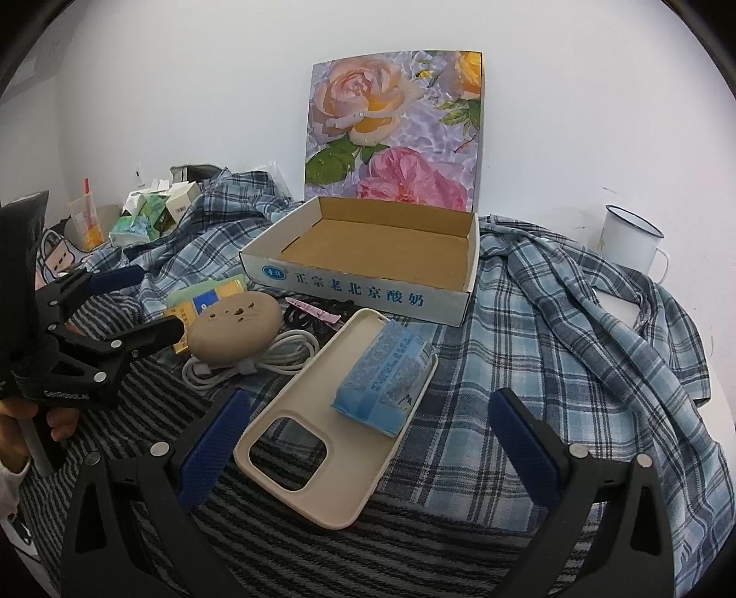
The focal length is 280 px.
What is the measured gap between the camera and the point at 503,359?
8.09 inches

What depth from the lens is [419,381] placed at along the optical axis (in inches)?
6.64

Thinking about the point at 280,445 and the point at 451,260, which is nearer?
the point at 280,445

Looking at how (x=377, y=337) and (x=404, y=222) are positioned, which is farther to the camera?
(x=404, y=222)

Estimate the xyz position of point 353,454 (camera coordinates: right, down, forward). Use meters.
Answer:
(-0.007, 0.081, 0.140)

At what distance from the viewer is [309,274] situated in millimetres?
259

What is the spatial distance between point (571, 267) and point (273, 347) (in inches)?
11.93

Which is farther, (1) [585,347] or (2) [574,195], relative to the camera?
(2) [574,195]

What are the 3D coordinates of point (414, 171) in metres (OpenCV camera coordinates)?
(0.071, -0.202, 0.385)

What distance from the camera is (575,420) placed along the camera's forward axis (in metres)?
0.150

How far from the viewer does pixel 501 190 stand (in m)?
0.408

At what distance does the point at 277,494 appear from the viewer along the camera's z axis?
110 mm

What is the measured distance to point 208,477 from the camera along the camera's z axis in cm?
6.5

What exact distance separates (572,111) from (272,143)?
573 millimetres

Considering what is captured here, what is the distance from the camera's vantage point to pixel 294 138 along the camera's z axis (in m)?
0.485

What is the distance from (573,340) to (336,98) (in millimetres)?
482

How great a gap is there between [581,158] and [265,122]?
23.86 inches

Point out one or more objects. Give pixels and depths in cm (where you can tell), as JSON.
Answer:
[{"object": "white enamel mug", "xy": [630, 239]}, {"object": "white cable", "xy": [258, 359]}, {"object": "blue tissue pack", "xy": [387, 377], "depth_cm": 15.3}, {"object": "open cardboard box", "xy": [368, 258], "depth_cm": 33.2}, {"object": "beige phone case", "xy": [331, 423], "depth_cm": 15.1}]
